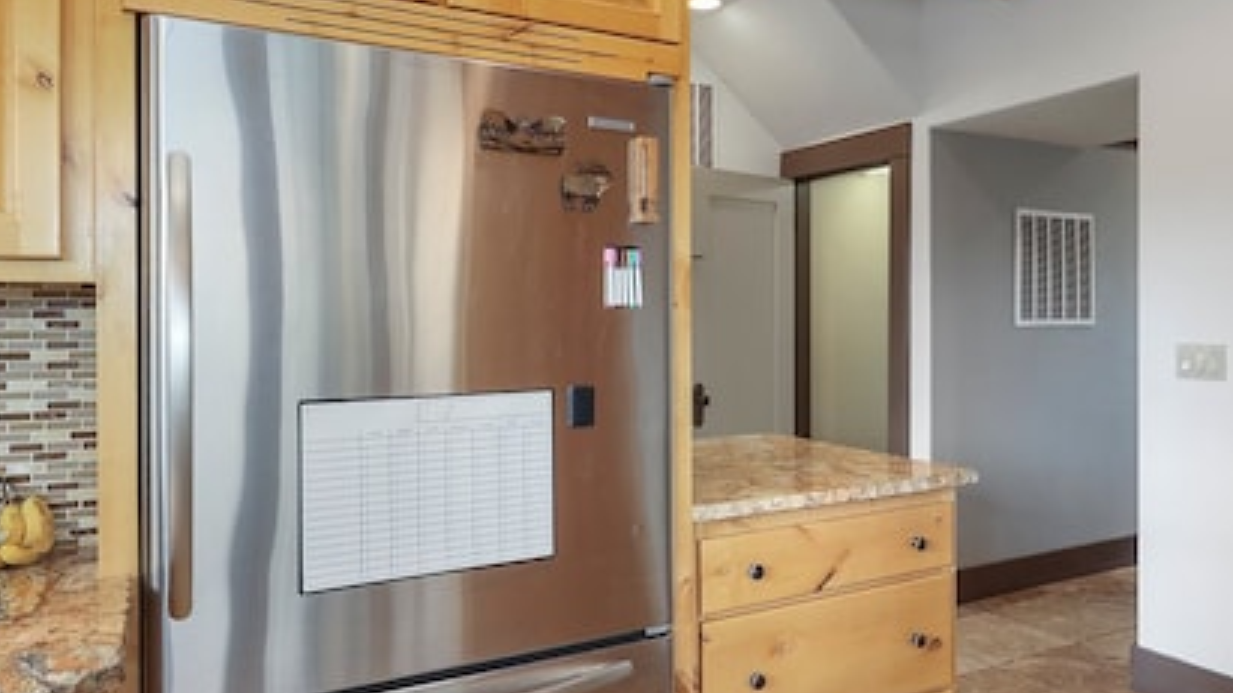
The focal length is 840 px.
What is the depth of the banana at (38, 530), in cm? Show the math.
Endpoints: (33, 494), (36, 560)
Real size ≈ 11.1 cm
Size in the image = √((36 - 33)² + (560 - 494)²) = 66 px
Depth = focal length × real size / size in the image = 840 × 11.1 / 66 = 141.3 cm
